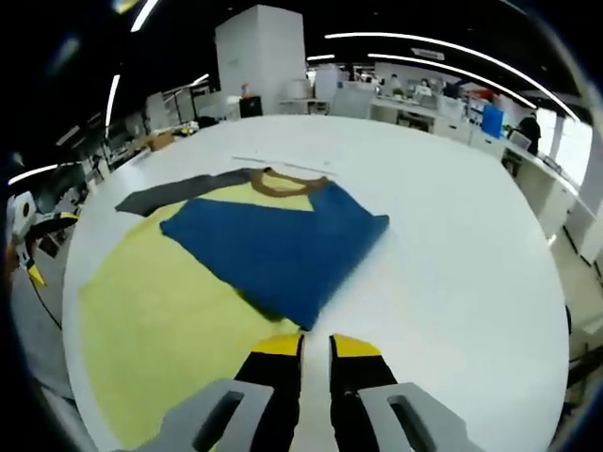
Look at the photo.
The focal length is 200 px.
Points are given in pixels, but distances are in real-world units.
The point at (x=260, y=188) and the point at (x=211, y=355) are 24.8 cm apart.
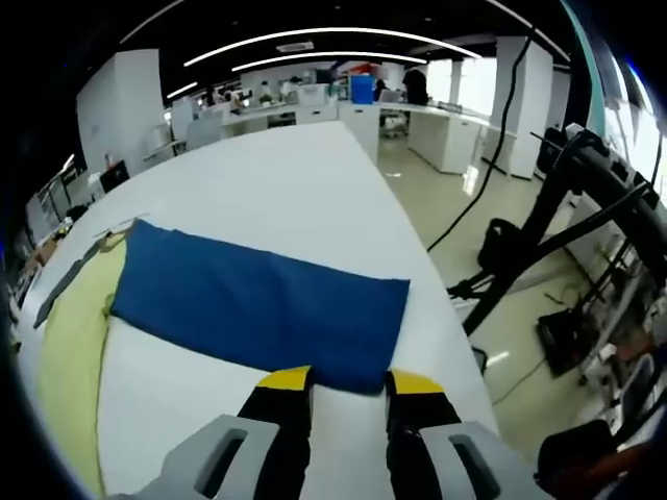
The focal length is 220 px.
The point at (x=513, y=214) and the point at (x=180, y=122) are 361.2 cm apart.
